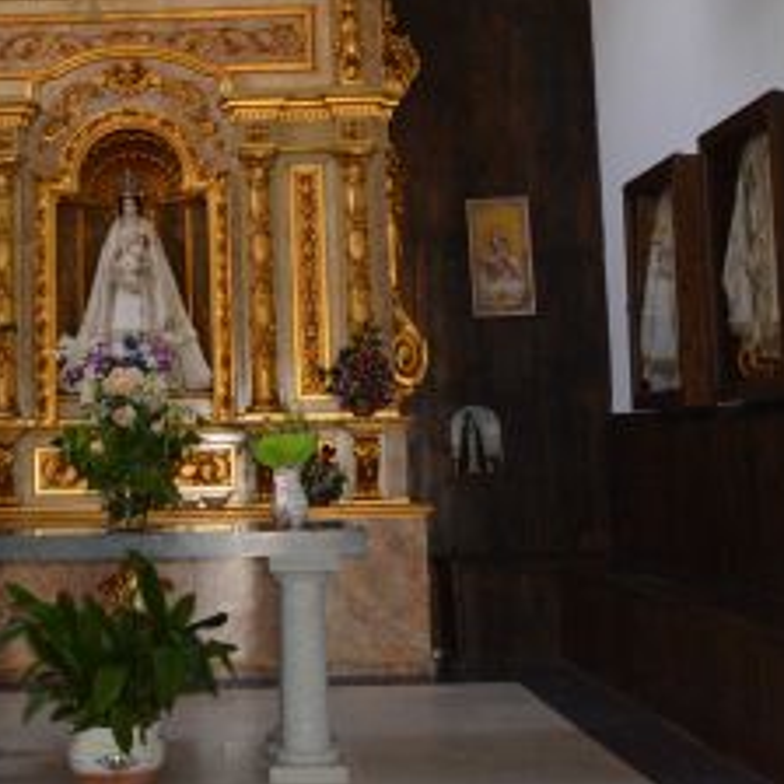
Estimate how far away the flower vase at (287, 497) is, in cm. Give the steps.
Opposite edges: (289, 466), (290, 528)
True size ≈ 25.0 cm
Size in the image = √((290 - 289)² + (528 - 466)²) = 62 px
Focal length ≈ 1750 px
Distance from the camera = focal length × true size / size in the image = 1750 × 25.0 / 62 = 705.6 cm
